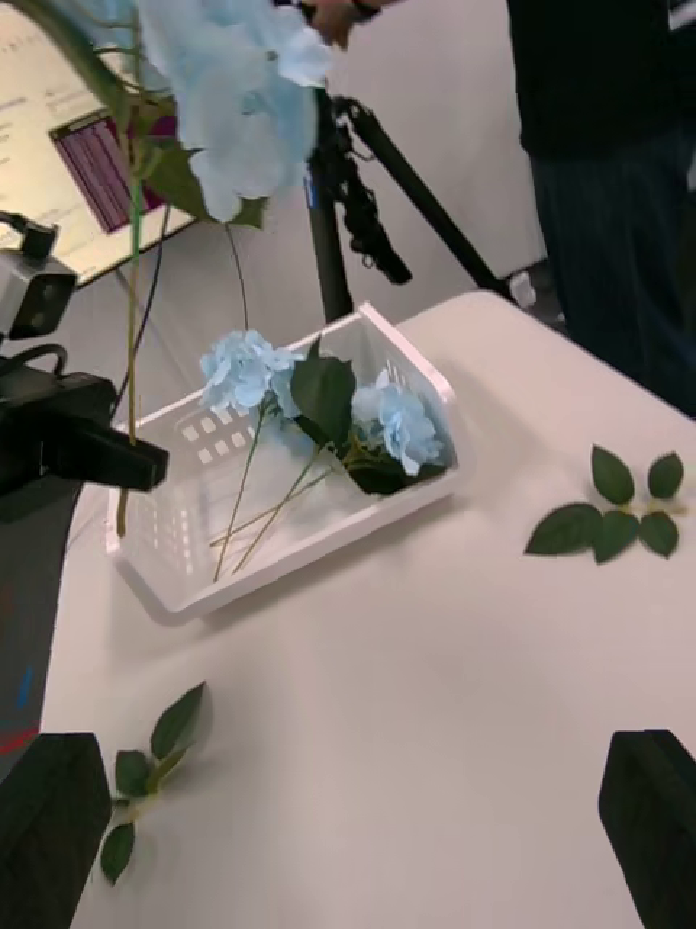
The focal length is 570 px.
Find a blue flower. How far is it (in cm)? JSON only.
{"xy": [398, 421], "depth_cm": 54.2}
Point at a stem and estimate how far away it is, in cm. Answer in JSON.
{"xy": [318, 453], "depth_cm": 71.4}
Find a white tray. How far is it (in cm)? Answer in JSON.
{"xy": [167, 553], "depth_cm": 64.3}
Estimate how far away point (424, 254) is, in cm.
209.0
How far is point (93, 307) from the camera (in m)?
1.85
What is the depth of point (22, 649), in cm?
171.8
